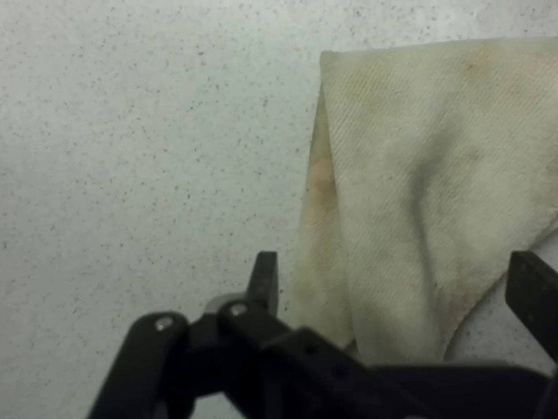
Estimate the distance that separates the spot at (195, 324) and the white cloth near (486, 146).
My estimate is 0.171 meters.
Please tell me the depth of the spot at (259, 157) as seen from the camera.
0.254 meters from the camera.
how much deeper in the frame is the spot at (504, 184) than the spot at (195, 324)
I'd say 0.090 meters.
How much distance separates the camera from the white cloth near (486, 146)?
Close to 0.211 meters.
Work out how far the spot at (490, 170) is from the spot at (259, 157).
It comes to 0.127 meters.
